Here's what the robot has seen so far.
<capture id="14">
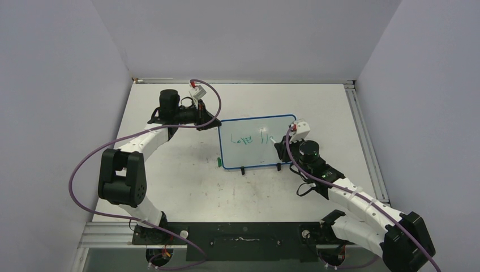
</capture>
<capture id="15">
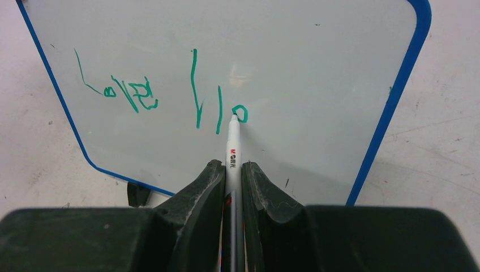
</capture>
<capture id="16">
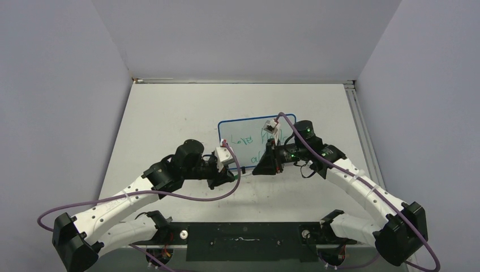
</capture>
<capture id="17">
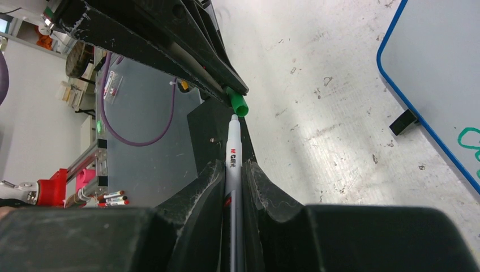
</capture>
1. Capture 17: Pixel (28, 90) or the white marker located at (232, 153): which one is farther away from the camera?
Probably pixel (28, 90).
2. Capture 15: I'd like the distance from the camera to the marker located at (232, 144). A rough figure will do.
Roughly 16 cm from the viewpoint.
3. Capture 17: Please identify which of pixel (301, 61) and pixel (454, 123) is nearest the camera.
Pixel (454, 123) is the nearer one.
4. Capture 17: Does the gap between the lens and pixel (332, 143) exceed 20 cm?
Yes
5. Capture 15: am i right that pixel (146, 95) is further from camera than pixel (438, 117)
No
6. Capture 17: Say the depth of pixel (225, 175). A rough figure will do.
Depth: 13 cm.
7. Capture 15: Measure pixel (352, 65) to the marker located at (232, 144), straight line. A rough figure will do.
The distance is about 8 cm.
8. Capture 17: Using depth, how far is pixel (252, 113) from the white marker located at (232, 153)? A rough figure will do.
Around 27 cm.
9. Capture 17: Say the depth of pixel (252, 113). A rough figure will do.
42 cm, roughly.
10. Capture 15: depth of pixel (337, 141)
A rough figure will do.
Depth: 17 cm.
